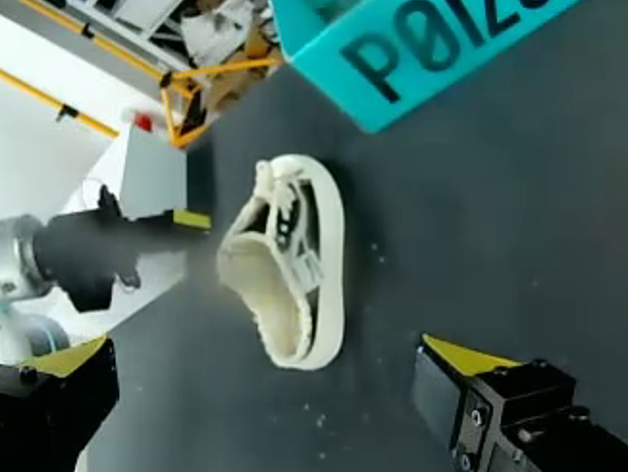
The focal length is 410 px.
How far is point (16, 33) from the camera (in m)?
1.861
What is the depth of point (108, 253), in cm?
40.1
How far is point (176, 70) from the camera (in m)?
2.689
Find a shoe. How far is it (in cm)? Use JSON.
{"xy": [289, 253], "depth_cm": 40.0}
